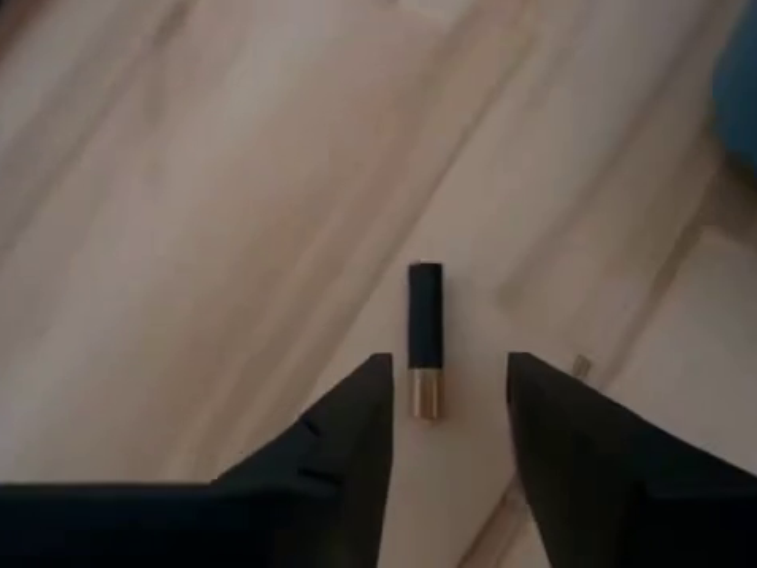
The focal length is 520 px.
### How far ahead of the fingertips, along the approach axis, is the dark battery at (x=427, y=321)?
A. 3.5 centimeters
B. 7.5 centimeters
A. 3.5 centimeters

